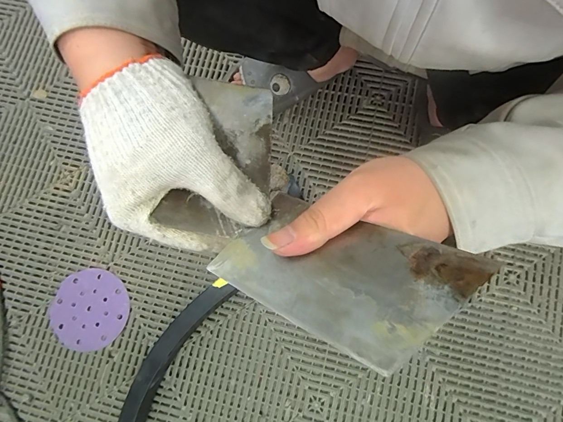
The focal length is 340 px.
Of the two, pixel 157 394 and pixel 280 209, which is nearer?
pixel 280 209

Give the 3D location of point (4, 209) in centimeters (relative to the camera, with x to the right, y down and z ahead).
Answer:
(-52.5, -0.3, 64.4)

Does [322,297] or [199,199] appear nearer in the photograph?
[322,297]

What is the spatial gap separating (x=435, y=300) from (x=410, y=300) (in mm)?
11

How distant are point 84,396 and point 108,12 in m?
0.624

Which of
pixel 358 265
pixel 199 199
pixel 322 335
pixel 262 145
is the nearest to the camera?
pixel 322 335

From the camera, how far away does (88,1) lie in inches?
7.23

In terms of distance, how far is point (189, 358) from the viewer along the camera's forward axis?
0.587 meters

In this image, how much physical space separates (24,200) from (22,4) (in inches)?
17.00

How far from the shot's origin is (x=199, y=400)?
0.574 meters

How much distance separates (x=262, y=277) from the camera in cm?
19.2

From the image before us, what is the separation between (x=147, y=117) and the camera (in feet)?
0.592

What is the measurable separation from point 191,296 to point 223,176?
473mm

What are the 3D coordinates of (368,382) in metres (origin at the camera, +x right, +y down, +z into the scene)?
(0.144, 0.286, 0.566)

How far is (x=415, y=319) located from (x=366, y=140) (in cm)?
53.0

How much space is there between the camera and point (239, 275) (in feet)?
0.645

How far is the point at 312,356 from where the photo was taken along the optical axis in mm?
581

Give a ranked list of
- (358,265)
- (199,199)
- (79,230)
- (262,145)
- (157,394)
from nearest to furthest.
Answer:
(358,265) < (199,199) < (262,145) < (157,394) < (79,230)

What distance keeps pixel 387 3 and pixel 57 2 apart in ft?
0.580

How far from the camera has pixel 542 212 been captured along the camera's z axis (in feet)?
0.659

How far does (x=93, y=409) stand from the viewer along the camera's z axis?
0.572m

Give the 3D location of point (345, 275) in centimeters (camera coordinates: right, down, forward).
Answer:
(3.4, 3.5, 18.3)
